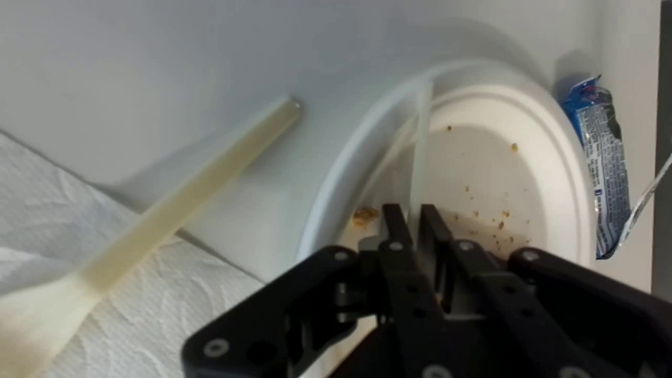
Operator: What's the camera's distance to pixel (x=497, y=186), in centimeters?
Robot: Around 21.6 cm.
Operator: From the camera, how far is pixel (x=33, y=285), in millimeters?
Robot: Roughly 108 mm.
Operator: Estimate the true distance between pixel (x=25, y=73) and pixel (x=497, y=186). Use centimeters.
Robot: It comes to 20.9 cm.
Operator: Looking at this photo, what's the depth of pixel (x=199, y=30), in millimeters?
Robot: 127 mm.
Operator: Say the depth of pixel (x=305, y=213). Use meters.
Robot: Its depth is about 0.155 m.
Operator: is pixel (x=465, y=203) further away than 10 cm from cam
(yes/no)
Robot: yes
